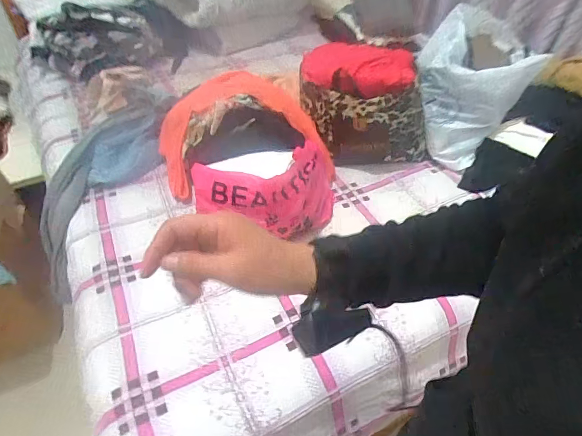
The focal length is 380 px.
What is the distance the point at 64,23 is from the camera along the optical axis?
1.229 metres

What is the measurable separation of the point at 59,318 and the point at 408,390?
1206 mm

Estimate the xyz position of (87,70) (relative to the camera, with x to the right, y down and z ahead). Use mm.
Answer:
(-718, -519, 1337)

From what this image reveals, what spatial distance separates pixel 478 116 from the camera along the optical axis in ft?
3.731

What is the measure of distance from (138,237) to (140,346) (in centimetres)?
28.8

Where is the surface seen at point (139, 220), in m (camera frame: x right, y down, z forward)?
(-0.378, 0.007, 0.948)

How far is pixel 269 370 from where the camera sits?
704 millimetres

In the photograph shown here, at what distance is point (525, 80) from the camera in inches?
42.72

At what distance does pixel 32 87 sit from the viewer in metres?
1.468

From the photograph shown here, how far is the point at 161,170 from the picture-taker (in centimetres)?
109.9

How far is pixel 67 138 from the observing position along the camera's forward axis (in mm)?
1192

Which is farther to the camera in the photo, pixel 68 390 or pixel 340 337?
pixel 68 390

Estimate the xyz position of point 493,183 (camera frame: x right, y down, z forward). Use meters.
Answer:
(0.600, -0.103, 1.123)

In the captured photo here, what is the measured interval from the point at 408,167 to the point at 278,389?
810 mm

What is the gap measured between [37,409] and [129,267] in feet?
2.841

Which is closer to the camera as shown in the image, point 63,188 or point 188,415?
point 188,415

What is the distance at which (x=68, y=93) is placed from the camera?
1366mm

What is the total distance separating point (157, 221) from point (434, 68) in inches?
34.69

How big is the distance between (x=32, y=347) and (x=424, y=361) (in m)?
1.294

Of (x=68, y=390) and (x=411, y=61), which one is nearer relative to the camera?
(x=411, y=61)

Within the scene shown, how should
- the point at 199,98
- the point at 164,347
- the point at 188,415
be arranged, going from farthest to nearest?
the point at 199,98 > the point at 164,347 > the point at 188,415

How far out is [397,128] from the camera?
3.573 feet

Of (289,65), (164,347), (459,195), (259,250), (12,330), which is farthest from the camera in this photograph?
(289,65)
